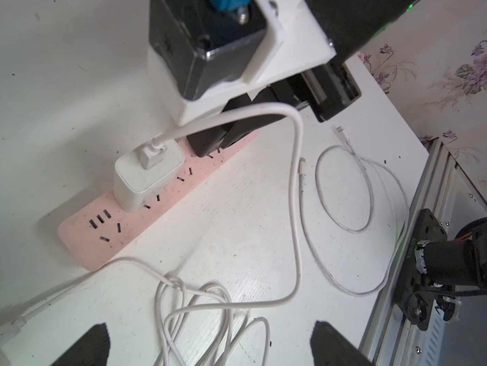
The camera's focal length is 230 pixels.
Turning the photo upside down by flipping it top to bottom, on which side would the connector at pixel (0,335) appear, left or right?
Left.
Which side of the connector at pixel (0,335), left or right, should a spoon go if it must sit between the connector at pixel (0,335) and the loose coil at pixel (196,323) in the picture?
Right.
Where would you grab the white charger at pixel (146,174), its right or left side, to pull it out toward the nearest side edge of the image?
Left.
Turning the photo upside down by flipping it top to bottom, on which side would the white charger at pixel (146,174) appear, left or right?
Left.
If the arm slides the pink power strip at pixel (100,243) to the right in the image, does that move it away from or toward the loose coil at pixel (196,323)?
Toward.
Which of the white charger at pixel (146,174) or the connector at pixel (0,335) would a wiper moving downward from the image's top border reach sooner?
The white charger.
